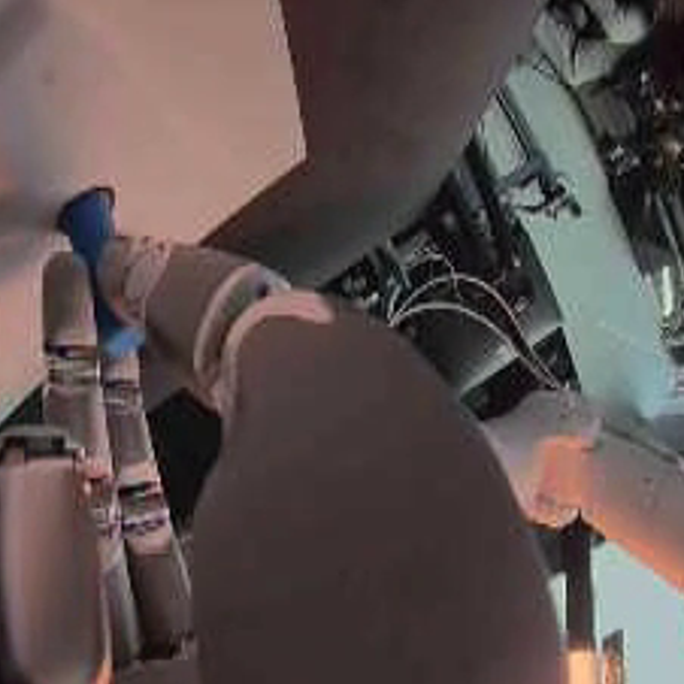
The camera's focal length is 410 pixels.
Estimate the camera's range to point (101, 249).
That's 10.7 centimeters.
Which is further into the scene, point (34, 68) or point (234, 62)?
My answer is point (234, 62).
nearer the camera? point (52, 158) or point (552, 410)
That's point (52, 158).
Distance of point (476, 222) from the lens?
About 60.5 centimeters from the camera.
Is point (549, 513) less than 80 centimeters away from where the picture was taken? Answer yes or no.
yes
